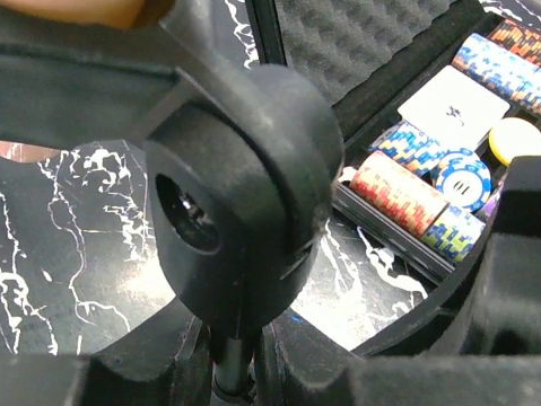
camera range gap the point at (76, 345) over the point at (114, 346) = 22 cm.
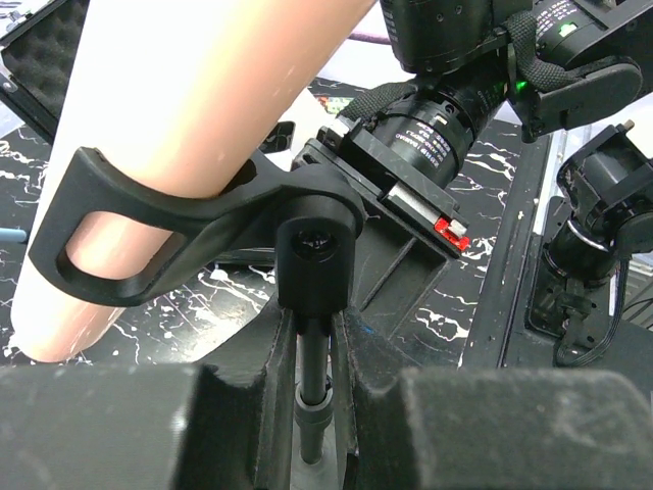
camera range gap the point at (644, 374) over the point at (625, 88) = 14 cm.
